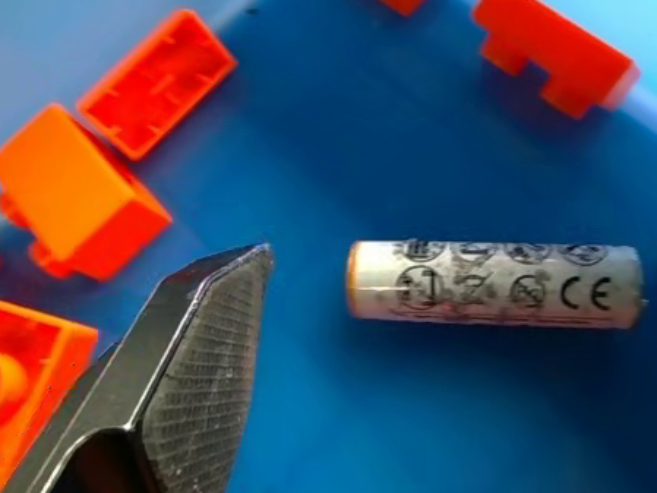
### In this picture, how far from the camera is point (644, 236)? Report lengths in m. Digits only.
0.112

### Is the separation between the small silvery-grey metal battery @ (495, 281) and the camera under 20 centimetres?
yes

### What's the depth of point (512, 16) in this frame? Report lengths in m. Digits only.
0.119

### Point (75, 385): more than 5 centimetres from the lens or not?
yes

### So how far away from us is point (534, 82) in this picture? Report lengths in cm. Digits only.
12.8

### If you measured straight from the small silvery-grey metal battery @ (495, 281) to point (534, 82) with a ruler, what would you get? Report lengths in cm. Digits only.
5.3

